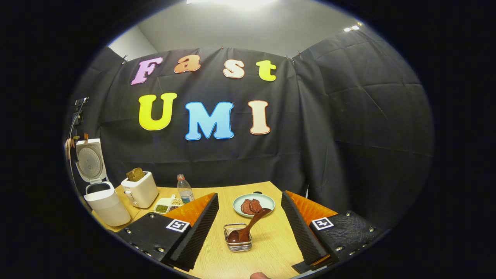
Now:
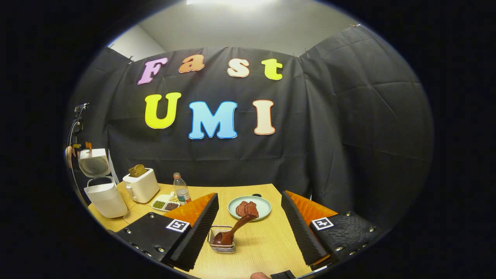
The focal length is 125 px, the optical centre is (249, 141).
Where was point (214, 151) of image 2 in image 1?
[211, 152]
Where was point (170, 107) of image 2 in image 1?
[165, 108]
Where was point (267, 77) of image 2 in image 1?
[261, 78]
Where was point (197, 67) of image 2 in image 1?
[193, 67]
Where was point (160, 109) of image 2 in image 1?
[155, 110]
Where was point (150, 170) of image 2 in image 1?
[148, 173]
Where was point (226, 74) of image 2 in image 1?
[222, 75]
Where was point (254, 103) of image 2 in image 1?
[249, 103]
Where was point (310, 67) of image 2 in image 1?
[303, 68]
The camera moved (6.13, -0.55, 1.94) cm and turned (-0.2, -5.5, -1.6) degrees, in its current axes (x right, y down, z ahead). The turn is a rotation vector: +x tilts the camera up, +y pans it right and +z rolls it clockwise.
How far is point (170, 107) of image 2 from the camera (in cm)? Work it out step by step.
Same point in image 1: (165, 108)
Lens distortion: too large to triangulate
Depth by eye ~ 77.6 cm
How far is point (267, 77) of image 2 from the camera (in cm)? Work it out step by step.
Same point in image 1: (261, 78)
Lens distortion: too large to triangulate
Depth by eye ~ 88.2 cm
